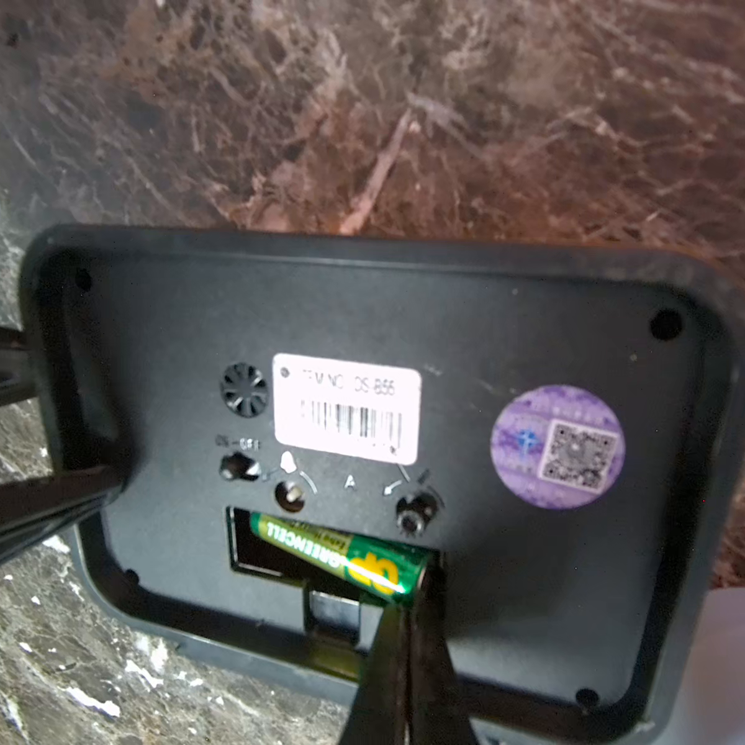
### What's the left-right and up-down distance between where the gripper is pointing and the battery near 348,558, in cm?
left 1.3 centimetres and up 1.5 centimetres

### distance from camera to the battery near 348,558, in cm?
9.2 centimetres

